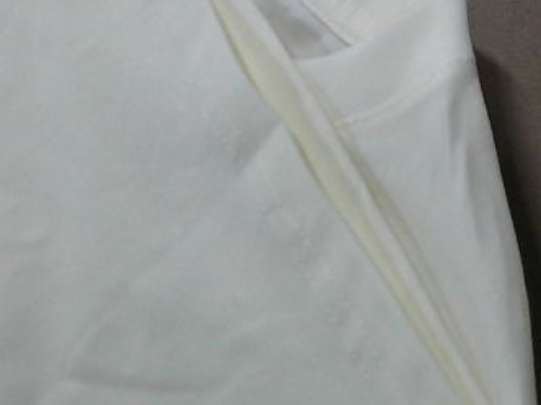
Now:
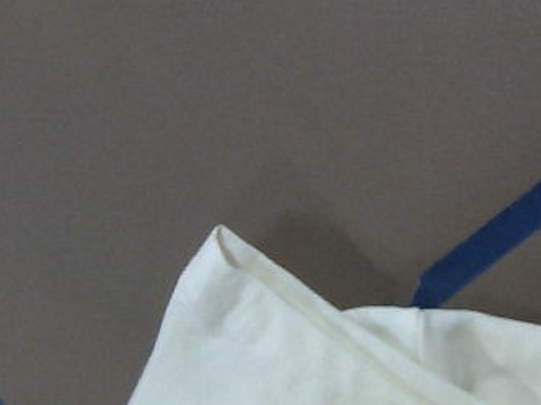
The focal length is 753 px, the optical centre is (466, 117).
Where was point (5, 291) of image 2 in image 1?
out of view
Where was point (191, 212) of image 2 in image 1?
out of view
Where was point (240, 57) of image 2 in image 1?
out of view
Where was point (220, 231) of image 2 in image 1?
out of view
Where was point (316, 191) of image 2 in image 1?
out of view
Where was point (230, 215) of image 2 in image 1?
out of view
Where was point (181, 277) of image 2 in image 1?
out of view
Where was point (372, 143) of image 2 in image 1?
out of view
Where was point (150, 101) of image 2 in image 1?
out of view
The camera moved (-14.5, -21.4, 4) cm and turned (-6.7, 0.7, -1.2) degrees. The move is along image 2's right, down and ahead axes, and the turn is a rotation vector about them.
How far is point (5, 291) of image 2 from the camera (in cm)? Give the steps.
Match in image 1: out of view, so can't triangulate
Depth: about 23.2 cm
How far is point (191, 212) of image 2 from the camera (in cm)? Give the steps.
Match in image 1: out of view, so can't triangulate
Depth: about 22.0 cm
